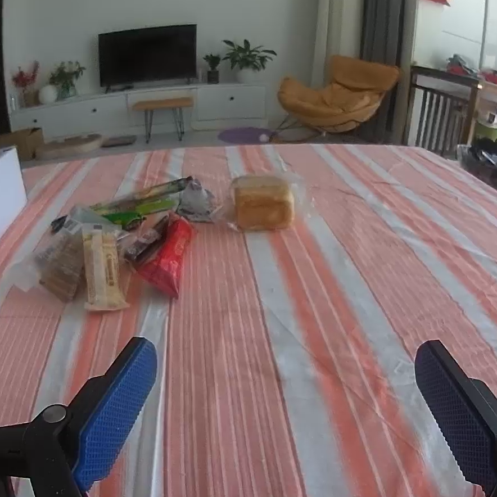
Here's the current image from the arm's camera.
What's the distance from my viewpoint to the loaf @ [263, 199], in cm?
Around 40.1 cm.
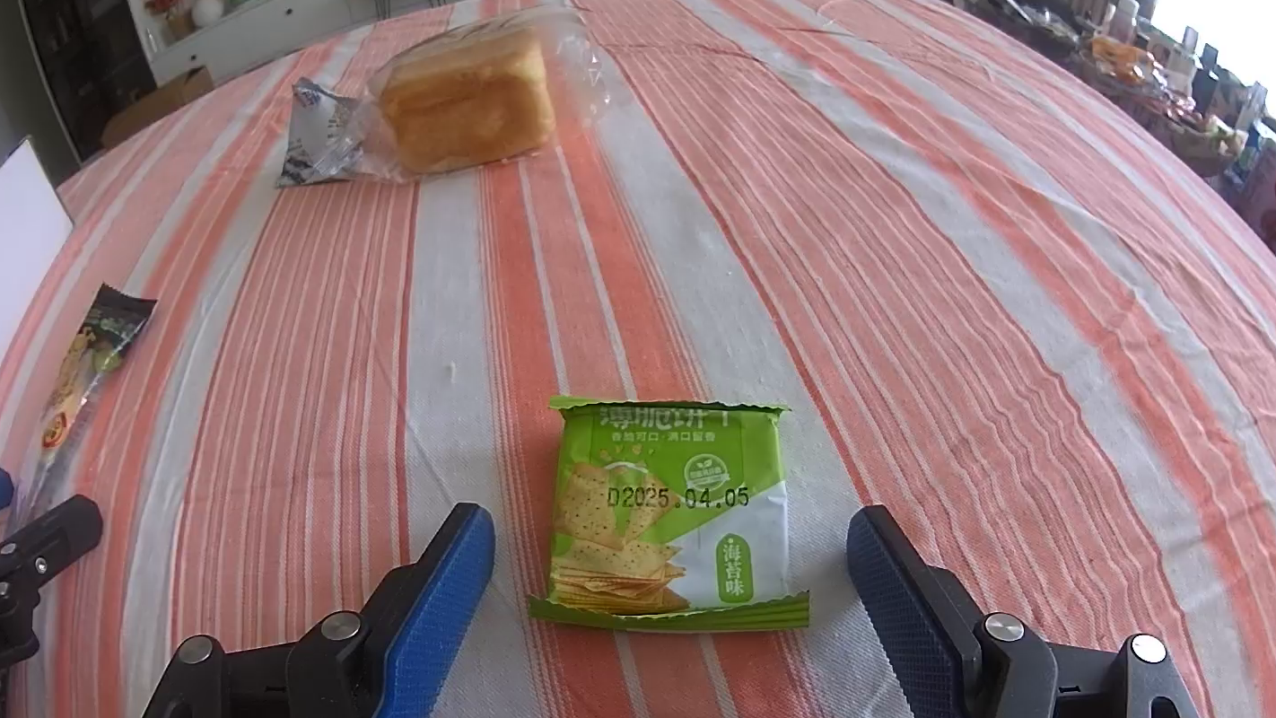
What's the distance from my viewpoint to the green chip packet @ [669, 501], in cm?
Around 11.5 cm.
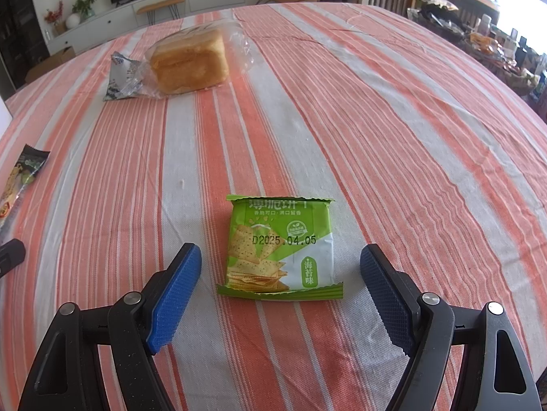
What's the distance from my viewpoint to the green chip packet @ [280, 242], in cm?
Around 11.5 cm.
